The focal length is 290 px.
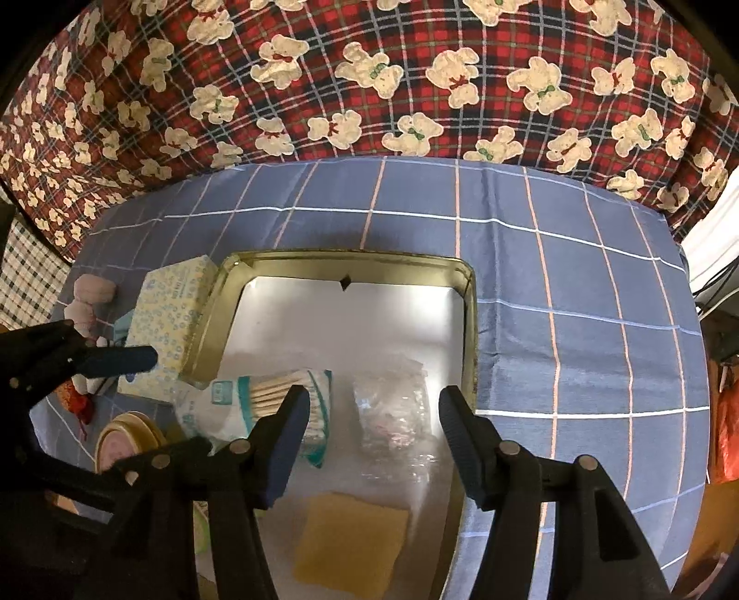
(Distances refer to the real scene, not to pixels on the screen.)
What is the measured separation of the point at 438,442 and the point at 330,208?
25.1 cm

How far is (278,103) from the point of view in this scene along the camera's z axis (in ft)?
0.83

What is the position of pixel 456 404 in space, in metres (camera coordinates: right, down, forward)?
(0.032, 0.033, 0.100)

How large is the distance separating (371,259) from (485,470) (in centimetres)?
16.3

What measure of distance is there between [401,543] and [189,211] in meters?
0.45

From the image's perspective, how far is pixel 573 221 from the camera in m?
0.25

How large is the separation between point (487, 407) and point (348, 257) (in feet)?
0.49

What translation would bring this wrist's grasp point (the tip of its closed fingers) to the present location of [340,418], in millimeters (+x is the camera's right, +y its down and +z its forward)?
(-24, 34, 60)

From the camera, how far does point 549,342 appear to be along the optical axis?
200mm

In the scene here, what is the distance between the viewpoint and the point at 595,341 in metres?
0.19

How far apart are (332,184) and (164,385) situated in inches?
10.74

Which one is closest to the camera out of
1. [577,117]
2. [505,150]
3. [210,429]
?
[210,429]

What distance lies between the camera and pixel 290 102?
25.4 cm

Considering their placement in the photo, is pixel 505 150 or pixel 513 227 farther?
pixel 505 150

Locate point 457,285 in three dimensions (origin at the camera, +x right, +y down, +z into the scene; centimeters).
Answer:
(6.4, -2.4, 20.4)

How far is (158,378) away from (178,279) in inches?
3.46

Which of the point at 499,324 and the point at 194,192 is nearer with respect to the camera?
the point at 499,324

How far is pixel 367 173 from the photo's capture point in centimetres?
30.9

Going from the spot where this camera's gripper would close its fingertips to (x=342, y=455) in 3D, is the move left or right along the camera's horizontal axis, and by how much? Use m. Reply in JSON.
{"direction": "left", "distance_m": 0.022}

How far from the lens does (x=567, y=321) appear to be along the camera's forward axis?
206 millimetres

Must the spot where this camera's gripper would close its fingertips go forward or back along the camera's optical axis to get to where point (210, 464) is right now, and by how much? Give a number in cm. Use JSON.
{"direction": "back", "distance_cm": 6.4}

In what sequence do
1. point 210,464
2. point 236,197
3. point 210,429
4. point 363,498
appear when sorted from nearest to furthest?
point 210,464, point 210,429, point 363,498, point 236,197

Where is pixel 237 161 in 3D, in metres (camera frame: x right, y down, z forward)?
(-0.208, -0.239, 0.351)

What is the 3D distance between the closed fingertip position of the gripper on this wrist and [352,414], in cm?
6.9

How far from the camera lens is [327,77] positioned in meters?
0.22

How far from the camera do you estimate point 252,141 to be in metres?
0.31

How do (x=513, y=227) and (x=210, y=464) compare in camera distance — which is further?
(x=513, y=227)
